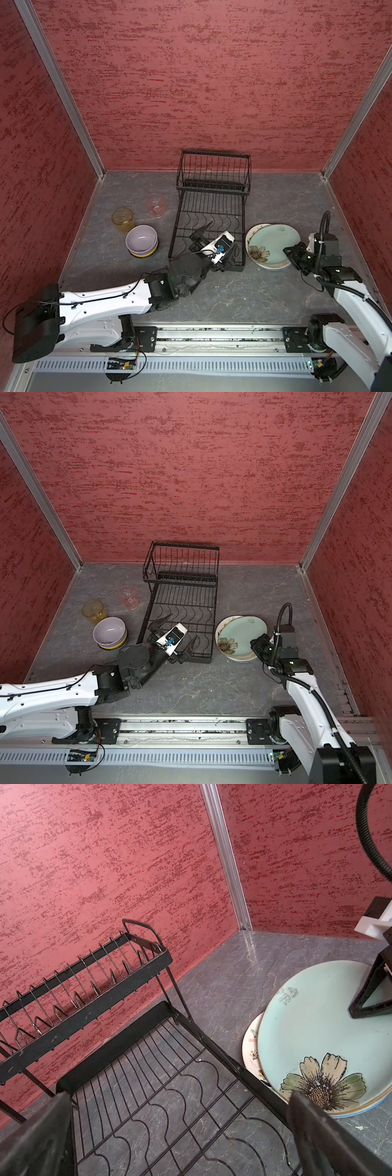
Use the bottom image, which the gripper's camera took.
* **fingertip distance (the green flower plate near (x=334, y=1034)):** 28.7 centimetres
